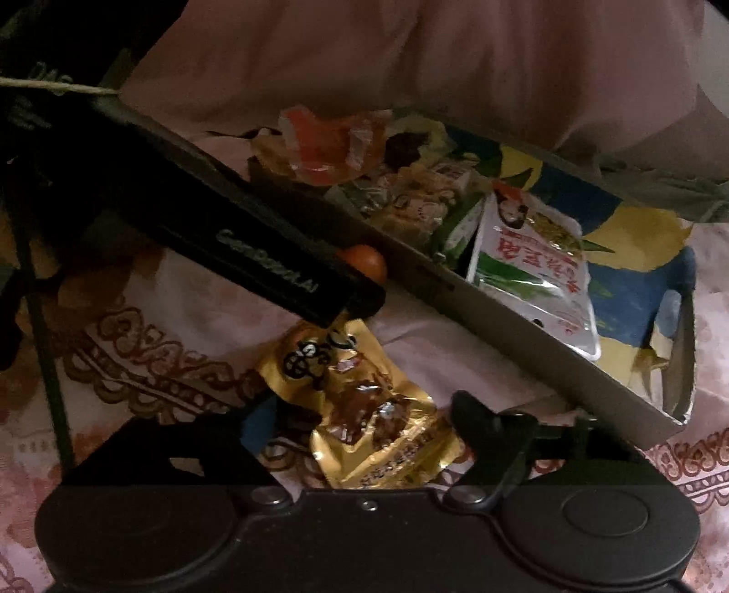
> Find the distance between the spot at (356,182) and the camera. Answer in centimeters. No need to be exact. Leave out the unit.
22
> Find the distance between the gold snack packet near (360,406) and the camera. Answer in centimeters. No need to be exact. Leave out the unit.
14
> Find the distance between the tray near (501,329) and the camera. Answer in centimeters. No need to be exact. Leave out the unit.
17
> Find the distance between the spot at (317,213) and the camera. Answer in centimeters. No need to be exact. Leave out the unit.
21
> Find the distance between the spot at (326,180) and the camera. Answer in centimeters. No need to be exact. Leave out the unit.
19
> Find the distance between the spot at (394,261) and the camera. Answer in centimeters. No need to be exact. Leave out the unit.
19
